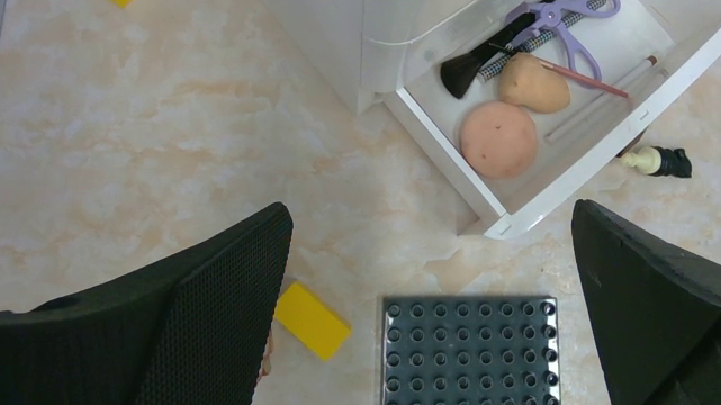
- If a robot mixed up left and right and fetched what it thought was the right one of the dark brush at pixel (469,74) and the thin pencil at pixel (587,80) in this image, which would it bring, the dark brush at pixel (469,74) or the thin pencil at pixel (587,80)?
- The dark brush
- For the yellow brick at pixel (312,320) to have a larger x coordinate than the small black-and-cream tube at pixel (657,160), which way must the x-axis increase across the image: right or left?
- Left
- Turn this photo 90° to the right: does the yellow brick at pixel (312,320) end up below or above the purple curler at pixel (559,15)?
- Above
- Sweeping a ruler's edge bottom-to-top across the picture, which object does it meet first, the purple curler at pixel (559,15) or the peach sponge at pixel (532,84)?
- The peach sponge
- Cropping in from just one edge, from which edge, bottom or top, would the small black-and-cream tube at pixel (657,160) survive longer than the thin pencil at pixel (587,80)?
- Top
